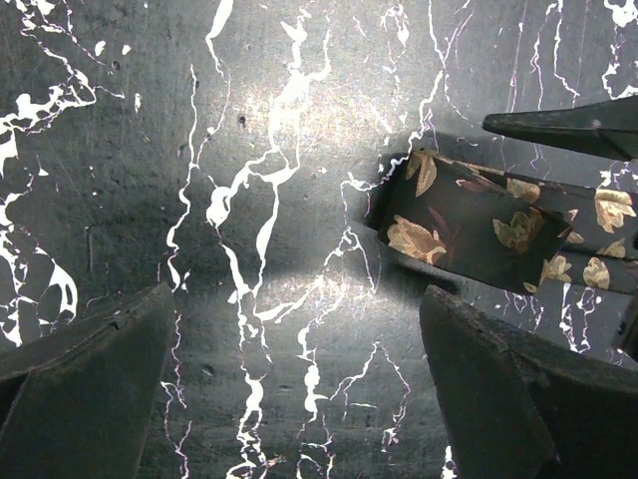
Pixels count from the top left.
Prompt: What's the depth of the spot at [156, 419] in this frame?
Response: The distance between the lens and the spot at [156, 419] is 23.2 centimetres.

Prompt: I want to know how far the spot at [421, 363] is from the camera.
Response: The spot at [421, 363] has a depth from the camera of 26.2 centimetres.

Prompt: From the camera's point of view, is the spot at [296, 61] or the spot at [451, 337] farther away?
Response: Given the spot at [451, 337] and the spot at [296, 61], the farther one from the lens is the spot at [296, 61].

Prompt: Which one is more in the foreground, the spot at [22, 220] or the spot at [245, 351]?
Response: Of the spot at [22, 220] and the spot at [245, 351], the camera is closer to the spot at [22, 220].

Prompt: Give me the range from the camera to the spot at [456, 271].
Response: Measured from the camera, the spot at [456, 271] is 20.4 centimetres away.

